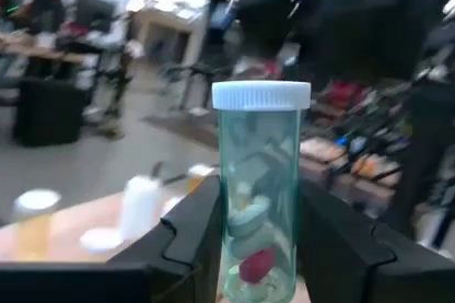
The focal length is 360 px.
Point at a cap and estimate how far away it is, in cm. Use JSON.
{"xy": [236, 95], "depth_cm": 9.0}
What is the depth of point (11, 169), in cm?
258.3
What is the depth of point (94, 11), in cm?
389.6
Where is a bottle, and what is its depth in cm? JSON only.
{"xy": [261, 106], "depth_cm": 8.9}
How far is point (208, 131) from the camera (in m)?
5.41
